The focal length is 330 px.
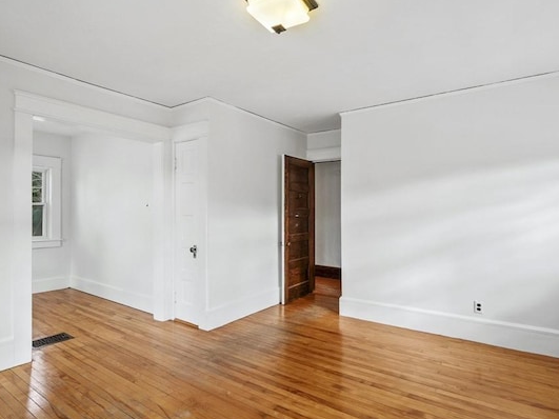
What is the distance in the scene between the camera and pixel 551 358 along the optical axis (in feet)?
10.2

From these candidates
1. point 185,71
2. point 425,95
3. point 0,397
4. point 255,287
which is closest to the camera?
point 0,397

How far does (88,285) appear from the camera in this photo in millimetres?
5545

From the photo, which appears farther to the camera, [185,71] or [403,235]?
[403,235]

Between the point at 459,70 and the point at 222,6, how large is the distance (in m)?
2.32

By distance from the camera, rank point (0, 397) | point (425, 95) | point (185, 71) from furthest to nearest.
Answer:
point (425, 95) → point (185, 71) → point (0, 397)

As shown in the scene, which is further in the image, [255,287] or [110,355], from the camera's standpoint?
[255,287]

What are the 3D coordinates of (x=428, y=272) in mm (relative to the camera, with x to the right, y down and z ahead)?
(1760, 738, 3811)

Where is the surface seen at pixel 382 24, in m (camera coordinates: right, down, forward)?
(0.75, -1.34, 2.36)

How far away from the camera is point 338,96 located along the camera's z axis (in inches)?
151

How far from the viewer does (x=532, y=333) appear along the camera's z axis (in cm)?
323

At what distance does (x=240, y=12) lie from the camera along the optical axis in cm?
223

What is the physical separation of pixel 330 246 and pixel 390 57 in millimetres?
4748

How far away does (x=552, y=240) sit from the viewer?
10.5ft

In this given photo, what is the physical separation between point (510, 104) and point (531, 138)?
0.41 metres

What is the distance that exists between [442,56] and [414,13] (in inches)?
31.9

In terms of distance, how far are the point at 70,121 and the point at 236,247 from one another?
2303 mm

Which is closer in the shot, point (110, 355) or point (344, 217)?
point (110, 355)

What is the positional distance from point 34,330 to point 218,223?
2.48 m

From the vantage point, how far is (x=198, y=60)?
2.94 m

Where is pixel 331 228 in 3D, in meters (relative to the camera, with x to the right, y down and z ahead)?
(1.13, 0.43, 7.09)

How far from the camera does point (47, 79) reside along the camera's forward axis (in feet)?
10.4

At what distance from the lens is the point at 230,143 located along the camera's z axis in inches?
165
